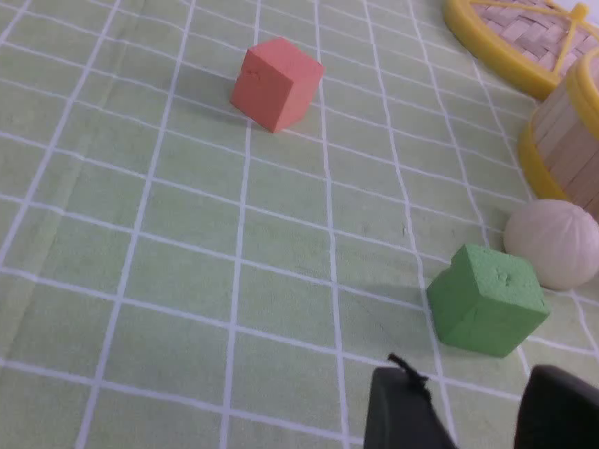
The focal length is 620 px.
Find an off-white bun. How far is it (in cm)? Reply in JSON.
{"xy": [553, 243], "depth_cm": 33.0}
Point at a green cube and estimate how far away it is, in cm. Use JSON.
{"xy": [485, 300], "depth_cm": 26.8}
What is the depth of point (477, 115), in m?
0.460
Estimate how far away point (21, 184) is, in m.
0.275
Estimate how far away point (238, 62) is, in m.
0.405
